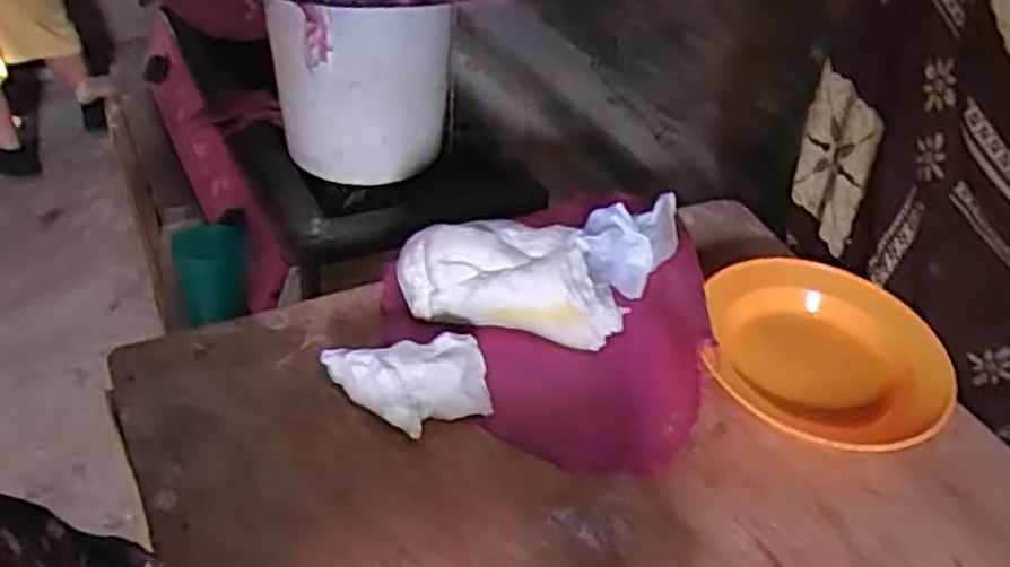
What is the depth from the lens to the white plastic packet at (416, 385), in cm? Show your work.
Edge pixels: (332, 381), (484, 359)
Physical size parallel to the image plane ~ 12.0 cm
Size in pixels = sqrt((484 - 332)**2 + (381 - 359)**2) = 154 px
Focal length ~ 890 px
Depth = focal length * physical size / size in pixels = 890 * 12.0 / 154 = 69.4 cm
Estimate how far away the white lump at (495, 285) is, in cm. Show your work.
Edge pixels: (395, 266), (620, 308)
Physical size parallel to the image plane ~ 20.0 cm
Size in pixels = sqrt((620 - 395)**2 + (308 - 266)**2) = 229 px
Depth = focal length * physical size / size in pixels = 890 * 20.0 / 229 = 77.7 cm
